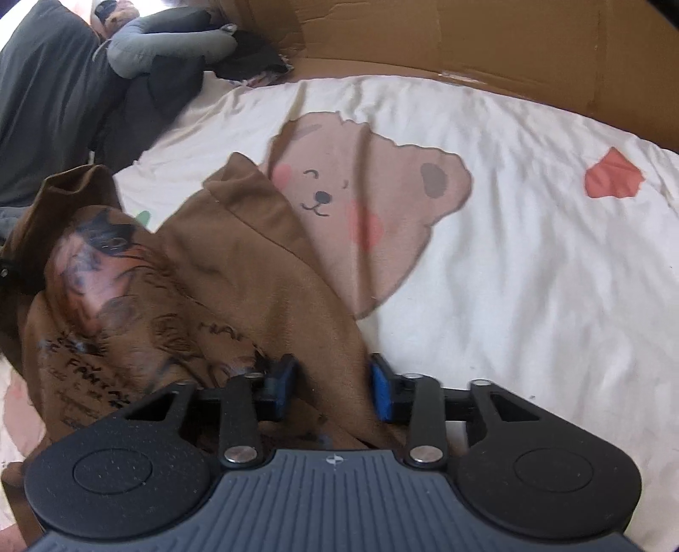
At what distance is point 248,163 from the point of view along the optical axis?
0.211m

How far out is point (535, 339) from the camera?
0.140 metres

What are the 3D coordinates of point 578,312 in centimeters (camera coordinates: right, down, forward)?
(13.8, 1.4, 13.8)

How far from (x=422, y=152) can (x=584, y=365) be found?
0.646 feet

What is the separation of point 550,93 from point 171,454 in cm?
42.9

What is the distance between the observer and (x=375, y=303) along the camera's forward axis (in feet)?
0.583

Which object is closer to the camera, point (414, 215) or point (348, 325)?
point (348, 325)

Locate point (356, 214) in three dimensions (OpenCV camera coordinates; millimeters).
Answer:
(15, -51, 215)

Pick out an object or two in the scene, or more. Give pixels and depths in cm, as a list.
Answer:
- bed sheet [530, 254]: 16.5 cm

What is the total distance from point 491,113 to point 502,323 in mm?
219

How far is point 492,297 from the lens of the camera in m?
0.160

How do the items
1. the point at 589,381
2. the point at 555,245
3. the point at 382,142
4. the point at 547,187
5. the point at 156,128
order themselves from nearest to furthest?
the point at 589,381 < the point at 555,245 < the point at 547,187 < the point at 382,142 < the point at 156,128

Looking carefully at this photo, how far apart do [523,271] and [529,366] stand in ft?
0.190

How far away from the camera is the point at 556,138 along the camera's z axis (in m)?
0.207

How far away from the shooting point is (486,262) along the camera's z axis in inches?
6.76

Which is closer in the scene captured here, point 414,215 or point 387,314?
point 387,314

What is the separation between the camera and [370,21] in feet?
1.147

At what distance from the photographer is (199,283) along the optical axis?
157 mm
